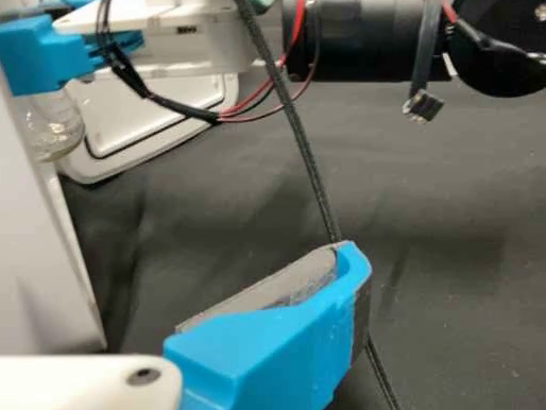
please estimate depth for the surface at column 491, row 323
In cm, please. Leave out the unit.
30.6
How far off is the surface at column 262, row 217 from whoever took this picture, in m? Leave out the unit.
0.437
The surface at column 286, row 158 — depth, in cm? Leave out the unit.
53.8
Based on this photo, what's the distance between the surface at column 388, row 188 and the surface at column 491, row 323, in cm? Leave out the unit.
18.4
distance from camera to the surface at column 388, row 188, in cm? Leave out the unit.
46.2
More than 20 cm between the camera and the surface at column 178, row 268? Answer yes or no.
yes
